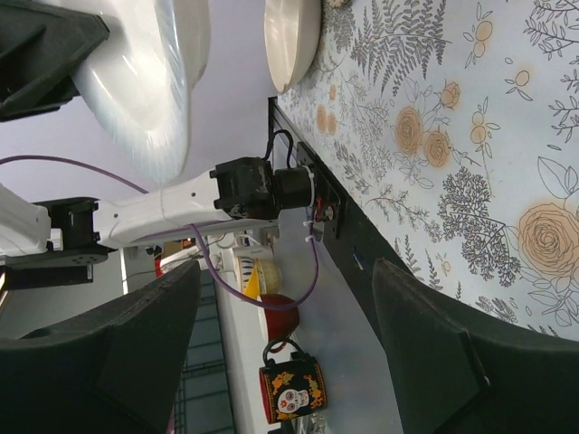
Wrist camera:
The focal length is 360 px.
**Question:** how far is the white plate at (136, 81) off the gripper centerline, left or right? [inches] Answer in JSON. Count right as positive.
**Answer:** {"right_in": -3.4}

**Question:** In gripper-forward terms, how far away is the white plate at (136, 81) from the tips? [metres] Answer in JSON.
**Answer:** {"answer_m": 0.109}

